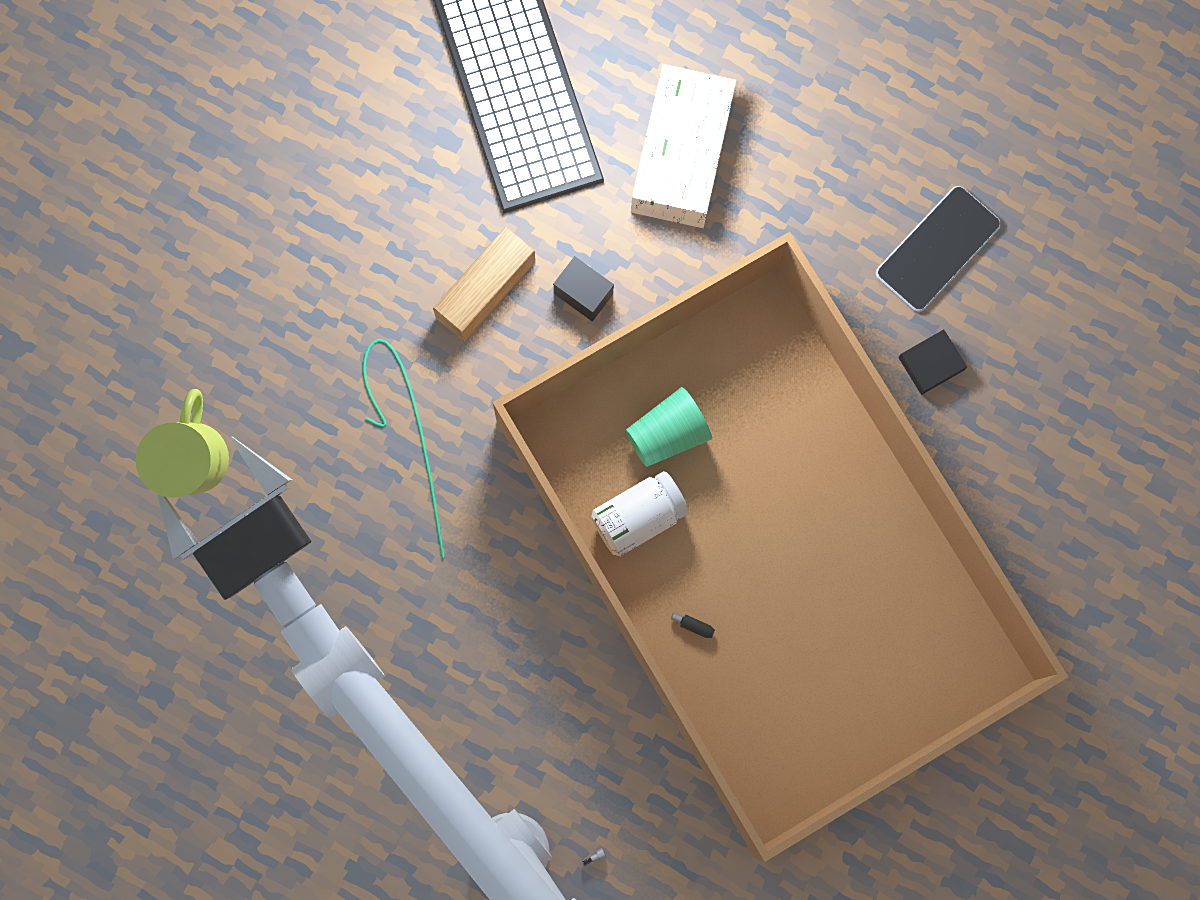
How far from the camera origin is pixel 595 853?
7.620ft

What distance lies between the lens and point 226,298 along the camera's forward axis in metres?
2.437

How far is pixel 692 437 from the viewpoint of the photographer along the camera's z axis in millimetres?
2353

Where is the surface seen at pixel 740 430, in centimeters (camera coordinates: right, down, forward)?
(16.9, -2.3, 241.4)

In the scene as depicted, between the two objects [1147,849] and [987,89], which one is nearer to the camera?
[1147,849]

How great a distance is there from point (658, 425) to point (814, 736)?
0.408m

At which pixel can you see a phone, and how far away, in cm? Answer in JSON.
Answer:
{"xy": [938, 249], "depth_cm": 245.0}

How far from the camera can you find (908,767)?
7.320 feet

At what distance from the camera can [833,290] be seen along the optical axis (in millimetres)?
2448

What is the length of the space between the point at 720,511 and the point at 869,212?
417 mm

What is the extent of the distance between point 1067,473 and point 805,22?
25.50 inches

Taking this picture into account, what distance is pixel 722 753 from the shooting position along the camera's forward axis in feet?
7.701

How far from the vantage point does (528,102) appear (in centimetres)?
247.0

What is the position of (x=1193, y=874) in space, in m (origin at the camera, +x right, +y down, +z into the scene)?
(0.691, 0.494, 2.332)

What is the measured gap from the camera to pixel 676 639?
2370 millimetres

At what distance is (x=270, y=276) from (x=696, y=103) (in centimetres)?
55.9
